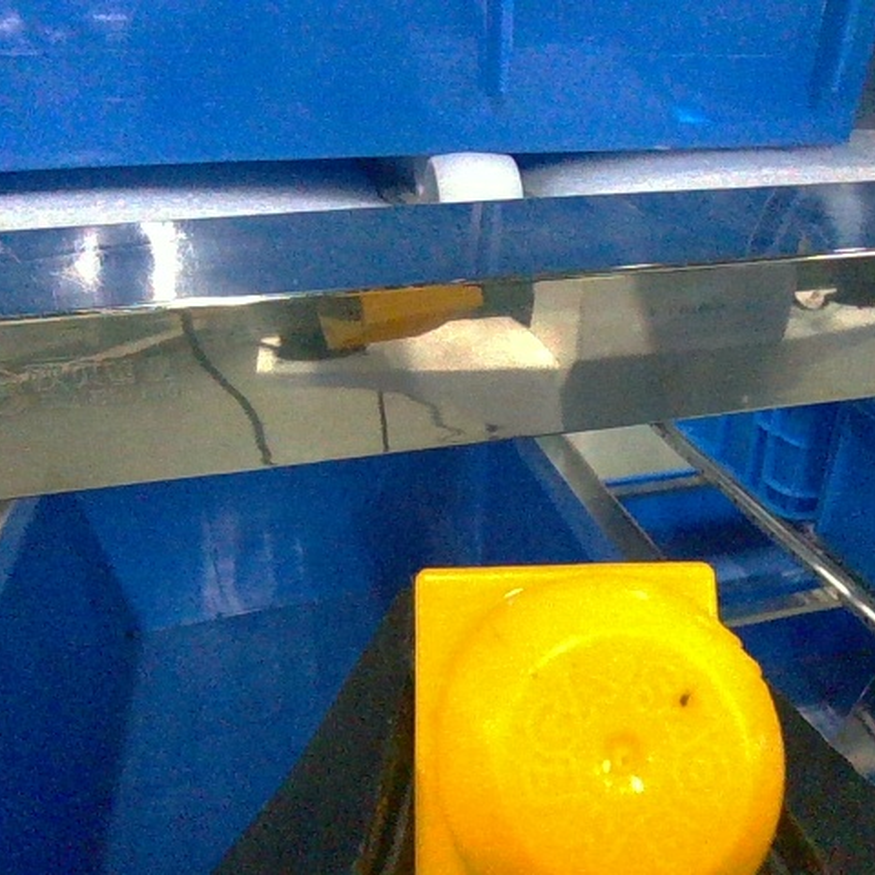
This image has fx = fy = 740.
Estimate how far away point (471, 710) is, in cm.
6.3
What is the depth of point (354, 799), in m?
0.06
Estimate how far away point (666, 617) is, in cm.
6.5
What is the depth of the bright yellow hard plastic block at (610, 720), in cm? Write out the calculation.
Physical size: about 3.0 cm
Edges: (434, 720), (777, 720)
Apparent size = 777 - 434 = 343 px
Depth = focal length * physical size / apparent size = 740 * 3.0 / 343 = 6.5 cm
